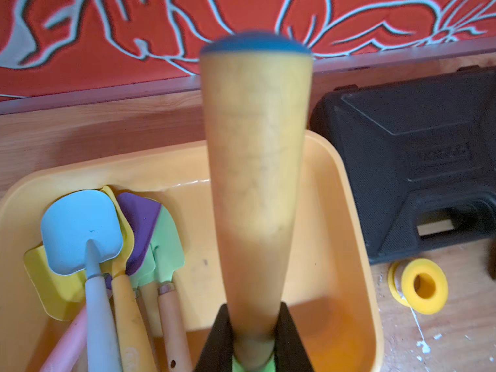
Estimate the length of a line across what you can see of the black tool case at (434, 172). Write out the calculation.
True size ≈ 18.2 cm
Edges: (415, 79), (450, 244)
Apparent size = sqrt((450 - 415)^2 + (244 - 79)^2) = 169 px
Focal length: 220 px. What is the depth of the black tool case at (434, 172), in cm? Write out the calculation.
Depth = focal length * true size / apparent size = 220 * 18.2 / 169 = 23.7 cm
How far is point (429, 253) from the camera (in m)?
0.287
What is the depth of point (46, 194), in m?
0.236
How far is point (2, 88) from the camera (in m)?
0.287
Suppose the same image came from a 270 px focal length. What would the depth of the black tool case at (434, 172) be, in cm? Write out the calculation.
Depth = focal length * true size / apparent size = 270 * 18.2 / 169 = 29.1 cm
